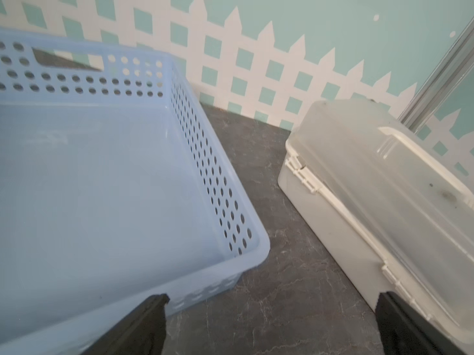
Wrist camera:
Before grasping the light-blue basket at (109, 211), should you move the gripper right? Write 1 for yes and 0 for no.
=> 0
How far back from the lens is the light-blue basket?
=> about 23.0 cm
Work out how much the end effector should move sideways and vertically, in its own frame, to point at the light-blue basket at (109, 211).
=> left 17.1 cm / down 3.6 cm
